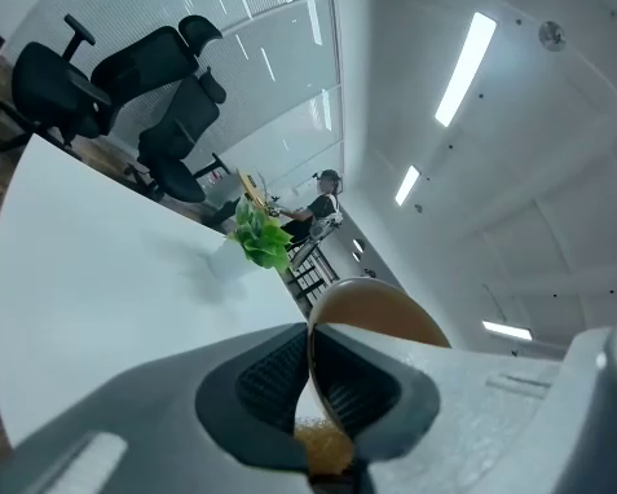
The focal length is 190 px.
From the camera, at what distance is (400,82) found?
6.399ft

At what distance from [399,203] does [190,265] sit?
3.913 meters

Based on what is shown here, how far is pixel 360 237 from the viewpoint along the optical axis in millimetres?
4475

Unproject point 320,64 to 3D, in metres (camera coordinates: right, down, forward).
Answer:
(0.128, -1.943, 1.567)

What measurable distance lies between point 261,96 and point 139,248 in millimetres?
2062

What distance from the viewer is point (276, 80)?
5.029 ft

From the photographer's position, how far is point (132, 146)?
1244mm

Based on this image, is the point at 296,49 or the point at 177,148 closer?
the point at 177,148

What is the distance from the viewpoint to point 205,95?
1.120 meters

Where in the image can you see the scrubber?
[324,449]

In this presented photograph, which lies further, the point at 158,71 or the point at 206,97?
the point at 206,97

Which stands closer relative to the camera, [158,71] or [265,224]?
[265,224]

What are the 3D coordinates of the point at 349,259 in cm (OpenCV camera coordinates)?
(97.7, 29.9, 457.5)

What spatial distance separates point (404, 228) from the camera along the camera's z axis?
4.160m

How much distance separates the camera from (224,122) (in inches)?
64.50

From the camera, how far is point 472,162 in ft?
7.125

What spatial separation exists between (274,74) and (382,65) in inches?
61.68

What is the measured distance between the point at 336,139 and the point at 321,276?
2658 mm
